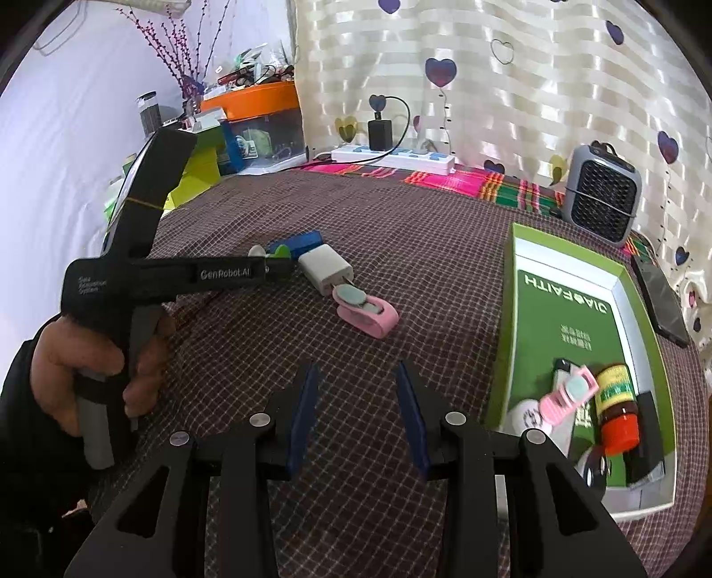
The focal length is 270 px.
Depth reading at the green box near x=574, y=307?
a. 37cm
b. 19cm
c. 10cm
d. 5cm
b
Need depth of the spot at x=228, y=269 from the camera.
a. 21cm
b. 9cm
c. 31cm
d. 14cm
d
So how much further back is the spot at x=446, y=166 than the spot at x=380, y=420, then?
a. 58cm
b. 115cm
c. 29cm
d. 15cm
c
